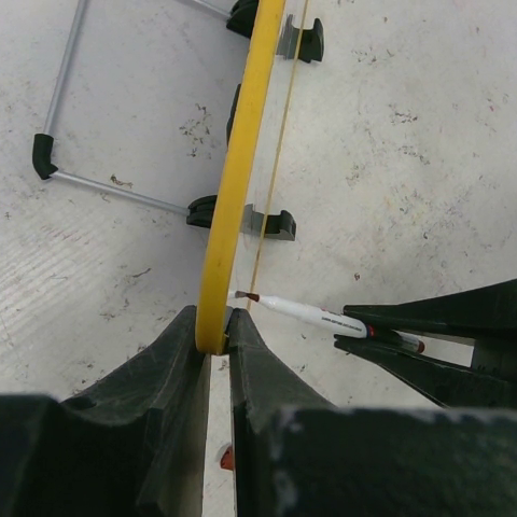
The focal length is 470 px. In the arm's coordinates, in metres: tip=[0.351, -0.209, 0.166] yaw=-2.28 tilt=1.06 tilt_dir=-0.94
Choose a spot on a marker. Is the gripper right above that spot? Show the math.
Marker: at (338, 323)
Where the gripper would land: (135, 320)
Error right in the picture ≈ 0.100 m
Error up in the picture ≈ -0.001 m
Picture right, in the arm's axes = (cos(yaw), sin(yaw)) = (cos(-2.28), sin(-2.28)) = (-0.651, -0.759)
Picture up, in the arm's axes = (-sin(yaw), cos(yaw)) = (0.759, -0.651)
Move = error right · picture right + error up · picture up = 0.100 · (-0.651, -0.759) + (-0.001) · (0.759, -0.651) = (-0.066, -0.075) m
New position = tip + move = (0.351, -0.209) + (-0.066, -0.075) = (0.285, -0.284) m
Length of the move = √((-0.066)² + (-0.075)²) = 0.100 m
Lined up (within 0.02 m)? 0.100 ≥ 0.02, so no
